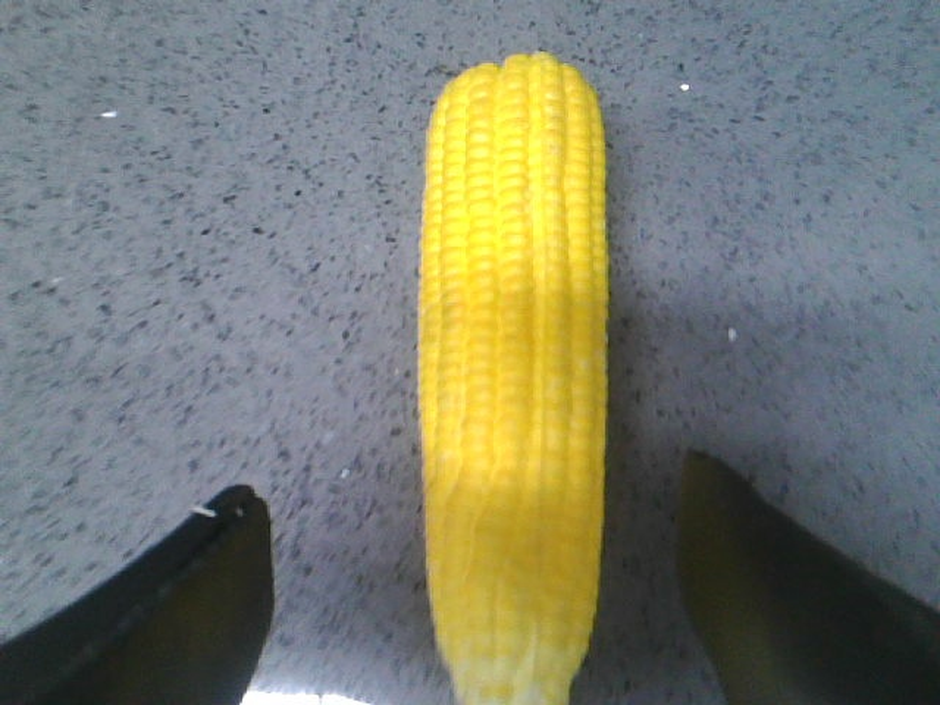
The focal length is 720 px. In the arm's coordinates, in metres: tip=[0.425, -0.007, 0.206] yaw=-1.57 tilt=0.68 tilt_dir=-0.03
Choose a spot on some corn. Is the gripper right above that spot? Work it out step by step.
Corn: pixel (514, 241)
Where the gripper would land: (478, 546)
Offset right in the image ≈ 0.010 m
Offset up in the image ≈ 0.071 m
Image right, in the arm's axes = (cos(yaw), sin(yaw)) = (cos(-1.57), sin(-1.57)) = (0.001, -1.000)
Image up, in the arm's axes = (-sin(yaw), cos(yaw)) = (1.000, 0.001)
Move = offset right × image right + offset up × image up = 0.010 × (0.001, -1.000) + 0.071 × (1.000, 0.001) = (0.071, -0.010) m
Target = tip + move = (0.425, -0.007) + (0.071, -0.010) = (0.496, -0.017) m
Distance to move = √(0.071² + (-0.010)²) = 0.072 m
Lined up (within 0.02 m)? 0.072 ≥ 0.02, so no
